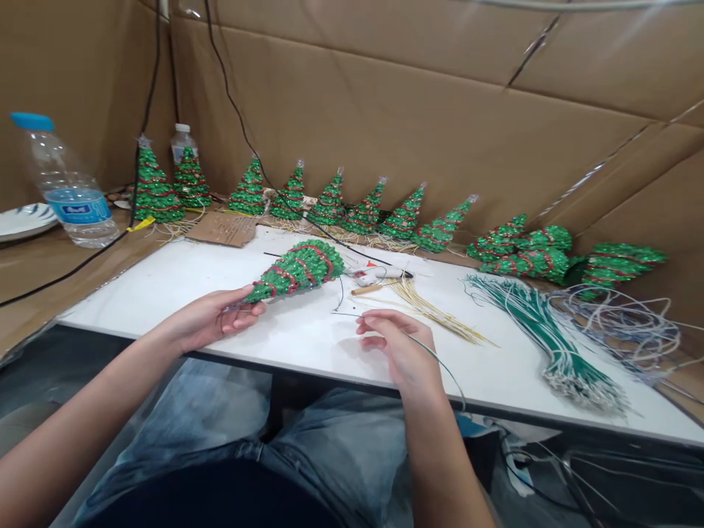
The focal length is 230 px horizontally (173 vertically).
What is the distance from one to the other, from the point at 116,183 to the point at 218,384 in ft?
1.859

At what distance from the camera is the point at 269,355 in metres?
0.256

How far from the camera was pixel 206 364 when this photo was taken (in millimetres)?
330

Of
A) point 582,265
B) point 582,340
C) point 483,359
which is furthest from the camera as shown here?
point 582,265

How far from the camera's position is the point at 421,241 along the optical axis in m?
0.677

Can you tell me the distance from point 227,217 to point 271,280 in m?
0.339

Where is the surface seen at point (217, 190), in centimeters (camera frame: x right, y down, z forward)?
(-40.8, -29.9, 63.2)

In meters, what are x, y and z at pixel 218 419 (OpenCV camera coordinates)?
(-0.189, 0.296, 0.299)

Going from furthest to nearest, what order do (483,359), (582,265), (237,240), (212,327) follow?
(582,265) → (237,240) → (483,359) → (212,327)

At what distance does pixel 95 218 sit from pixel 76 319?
0.191m

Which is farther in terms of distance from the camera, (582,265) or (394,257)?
(582,265)

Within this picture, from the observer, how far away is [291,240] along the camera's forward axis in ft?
1.717

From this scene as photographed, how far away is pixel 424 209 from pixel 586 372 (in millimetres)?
541

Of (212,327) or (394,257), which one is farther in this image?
(394,257)

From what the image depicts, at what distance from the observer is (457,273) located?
599 millimetres

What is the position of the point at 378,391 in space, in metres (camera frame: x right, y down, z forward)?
(0.029, 0.205, 0.299)

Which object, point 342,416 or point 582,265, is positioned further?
point 582,265

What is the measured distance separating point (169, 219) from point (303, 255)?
0.330 metres

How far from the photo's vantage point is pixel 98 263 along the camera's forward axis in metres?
0.270

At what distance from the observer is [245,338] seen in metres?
0.260

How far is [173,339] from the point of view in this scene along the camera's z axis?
0.195m

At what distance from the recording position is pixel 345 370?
281 millimetres

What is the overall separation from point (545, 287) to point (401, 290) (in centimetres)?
41.9
